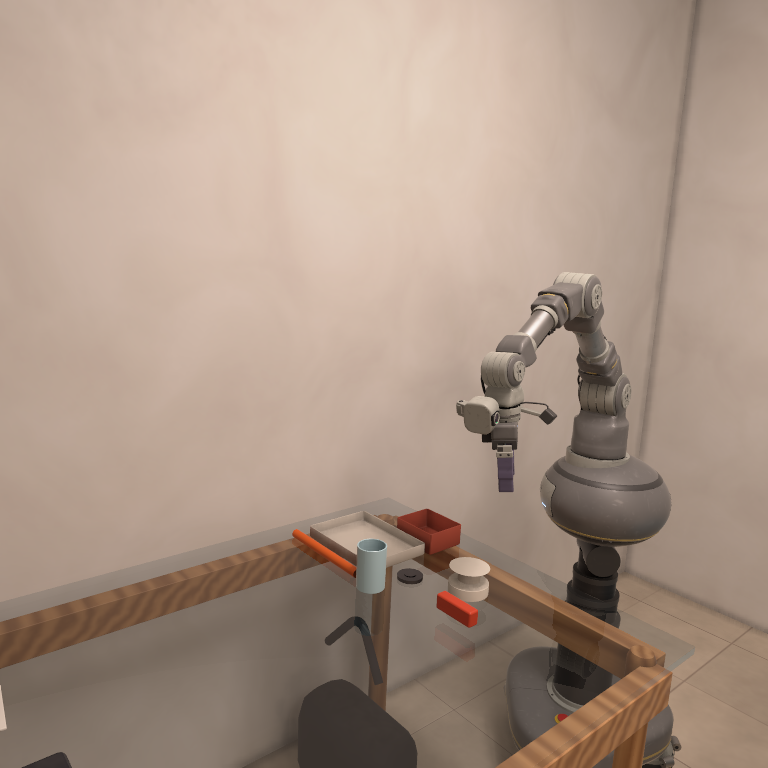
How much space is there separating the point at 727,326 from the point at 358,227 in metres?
1.778

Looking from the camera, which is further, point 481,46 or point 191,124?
point 481,46

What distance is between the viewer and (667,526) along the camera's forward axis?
3.064m

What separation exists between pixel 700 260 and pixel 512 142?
1159 millimetres

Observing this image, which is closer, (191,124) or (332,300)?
(191,124)

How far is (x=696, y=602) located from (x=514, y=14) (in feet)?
8.354

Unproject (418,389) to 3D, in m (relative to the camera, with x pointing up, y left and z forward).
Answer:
(-0.018, -0.111, 2.125)

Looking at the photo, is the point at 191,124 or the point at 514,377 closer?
the point at 514,377

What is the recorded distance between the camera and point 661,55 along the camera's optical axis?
8.694 feet

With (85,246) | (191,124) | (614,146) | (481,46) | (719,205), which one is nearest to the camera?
(85,246)

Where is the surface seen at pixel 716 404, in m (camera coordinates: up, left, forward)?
(-0.088, -1.428, 2.836)

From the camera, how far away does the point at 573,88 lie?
234.1cm

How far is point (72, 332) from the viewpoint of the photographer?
1427mm

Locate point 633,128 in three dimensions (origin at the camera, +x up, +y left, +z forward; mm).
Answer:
(1013, -990, 2619)

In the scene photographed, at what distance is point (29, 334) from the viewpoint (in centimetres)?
137.4

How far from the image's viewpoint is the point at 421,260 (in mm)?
2031

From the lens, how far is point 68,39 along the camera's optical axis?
132.1 centimetres

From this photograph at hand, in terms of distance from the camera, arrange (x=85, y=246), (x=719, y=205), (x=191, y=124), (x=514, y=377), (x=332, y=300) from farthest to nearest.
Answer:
(x=719, y=205) → (x=332, y=300) → (x=191, y=124) → (x=85, y=246) → (x=514, y=377)

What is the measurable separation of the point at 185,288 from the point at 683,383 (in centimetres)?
227.7

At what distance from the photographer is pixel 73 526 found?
1.504 m

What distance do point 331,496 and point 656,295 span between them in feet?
6.089

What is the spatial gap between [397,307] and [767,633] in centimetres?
216.1

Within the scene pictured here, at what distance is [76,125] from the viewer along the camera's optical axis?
4.456 ft
